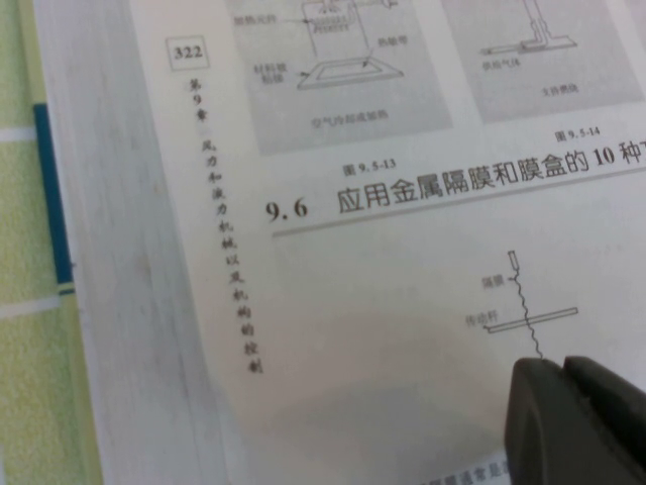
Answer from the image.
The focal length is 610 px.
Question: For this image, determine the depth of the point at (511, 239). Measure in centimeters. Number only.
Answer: 14.8

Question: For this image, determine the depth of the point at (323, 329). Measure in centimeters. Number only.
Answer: 13.4

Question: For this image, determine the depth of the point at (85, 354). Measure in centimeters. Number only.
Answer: 12.9

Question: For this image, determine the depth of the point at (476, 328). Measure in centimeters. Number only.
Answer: 14.1

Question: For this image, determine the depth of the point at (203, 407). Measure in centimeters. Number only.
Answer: 12.7

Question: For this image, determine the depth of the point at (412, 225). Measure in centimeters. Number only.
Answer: 14.4

